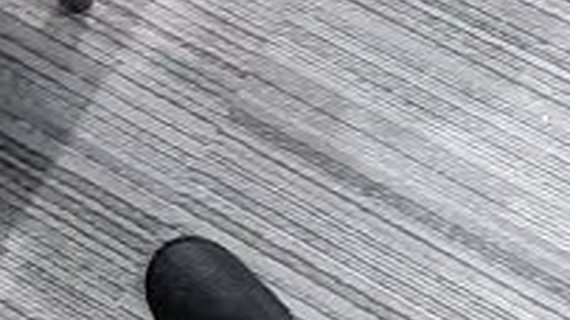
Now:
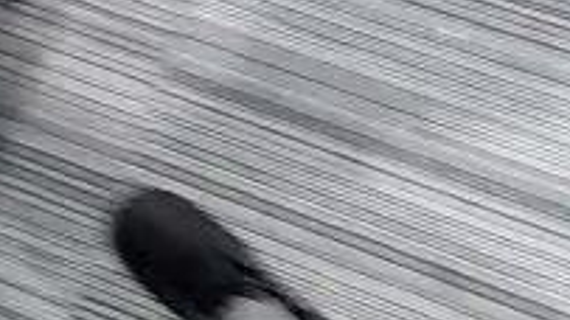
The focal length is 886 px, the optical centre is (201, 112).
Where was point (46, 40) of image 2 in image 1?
[111, 62]
